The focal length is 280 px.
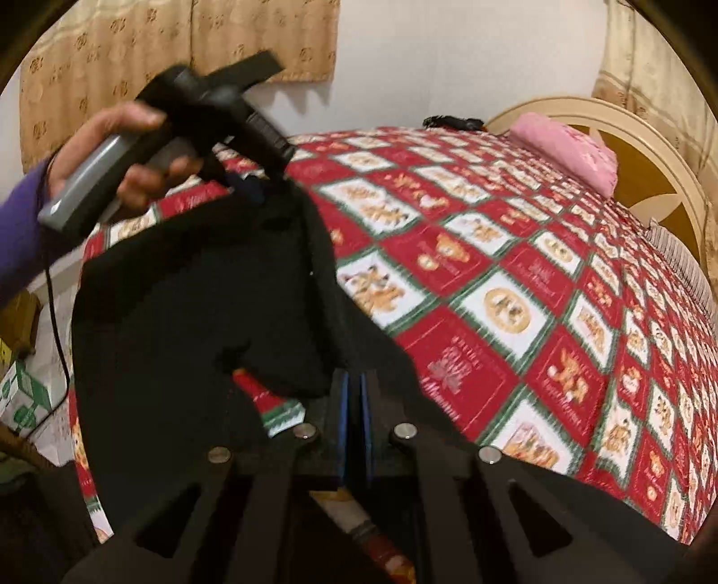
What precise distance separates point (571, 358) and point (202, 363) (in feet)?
0.907

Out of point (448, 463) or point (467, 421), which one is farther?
point (467, 421)

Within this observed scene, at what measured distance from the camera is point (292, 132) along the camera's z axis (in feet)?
4.095

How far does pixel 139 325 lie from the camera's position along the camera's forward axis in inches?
6.33

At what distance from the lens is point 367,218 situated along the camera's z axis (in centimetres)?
26.6

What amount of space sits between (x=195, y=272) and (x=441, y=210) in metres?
0.268

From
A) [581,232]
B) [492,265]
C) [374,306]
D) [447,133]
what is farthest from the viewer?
[447,133]

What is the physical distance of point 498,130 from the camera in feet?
4.528

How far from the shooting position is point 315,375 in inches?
6.11

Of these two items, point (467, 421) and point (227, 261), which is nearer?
point (467, 421)

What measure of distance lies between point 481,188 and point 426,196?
5.32 inches

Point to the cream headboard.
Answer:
(651, 180)

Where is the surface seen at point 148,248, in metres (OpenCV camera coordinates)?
(-0.189, -0.054, 0.203)

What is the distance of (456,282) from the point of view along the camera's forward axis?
0.215 metres

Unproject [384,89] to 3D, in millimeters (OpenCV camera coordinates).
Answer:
(207, -1355, 1316)

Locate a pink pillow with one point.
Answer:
[570, 148]

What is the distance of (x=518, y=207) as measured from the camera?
346 millimetres

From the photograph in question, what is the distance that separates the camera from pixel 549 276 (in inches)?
9.44

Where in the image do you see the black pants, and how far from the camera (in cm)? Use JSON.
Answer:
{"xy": [198, 306], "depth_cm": 17.6}

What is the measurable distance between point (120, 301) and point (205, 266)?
8.3 cm
